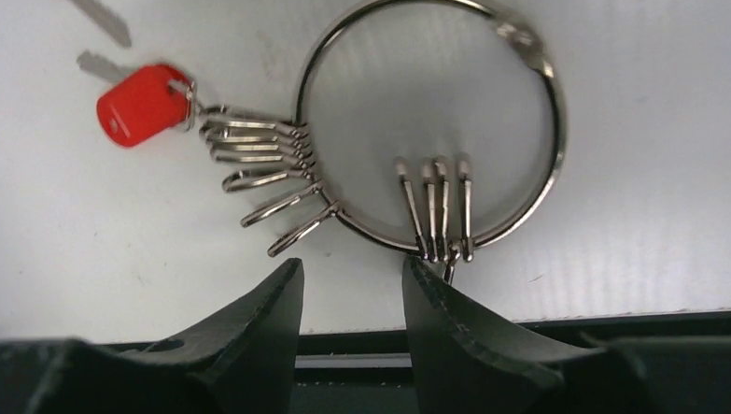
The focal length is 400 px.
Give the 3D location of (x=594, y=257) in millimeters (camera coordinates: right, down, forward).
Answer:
(72, 16, 128)

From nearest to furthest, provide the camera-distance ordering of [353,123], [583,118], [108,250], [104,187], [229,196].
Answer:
[583,118]
[353,123]
[229,196]
[104,187]
[108,250]

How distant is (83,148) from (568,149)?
0.20 metres

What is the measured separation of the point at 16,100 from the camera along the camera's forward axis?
0.580ft

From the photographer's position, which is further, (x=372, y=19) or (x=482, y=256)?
(x=482, y=256)

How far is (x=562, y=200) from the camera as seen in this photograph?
123 mm

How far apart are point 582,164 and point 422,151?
46 millimetres

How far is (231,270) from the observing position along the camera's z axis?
18.4 centimetres

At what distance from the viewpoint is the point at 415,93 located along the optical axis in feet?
0.40

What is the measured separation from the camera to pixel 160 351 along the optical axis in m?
0.06

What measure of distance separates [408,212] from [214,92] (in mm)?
81

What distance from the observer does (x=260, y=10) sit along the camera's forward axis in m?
0.12

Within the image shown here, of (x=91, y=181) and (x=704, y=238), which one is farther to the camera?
(x=91, y=181)

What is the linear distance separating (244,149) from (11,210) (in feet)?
0.56

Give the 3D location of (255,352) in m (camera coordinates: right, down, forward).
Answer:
(-0.021, 0.028, 0.076)

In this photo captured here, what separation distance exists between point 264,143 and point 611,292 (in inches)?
5.01

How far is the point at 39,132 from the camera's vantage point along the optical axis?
181mm

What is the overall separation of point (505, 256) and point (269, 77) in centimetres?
10.0

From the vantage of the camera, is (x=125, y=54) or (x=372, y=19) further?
(x=125, y=54)

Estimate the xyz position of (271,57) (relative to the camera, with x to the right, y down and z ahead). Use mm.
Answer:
(-31, -48, 131)

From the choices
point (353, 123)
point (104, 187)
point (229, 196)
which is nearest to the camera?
point (353, 123)

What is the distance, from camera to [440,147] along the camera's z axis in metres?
0.13

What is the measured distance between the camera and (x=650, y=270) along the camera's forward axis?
0.12m
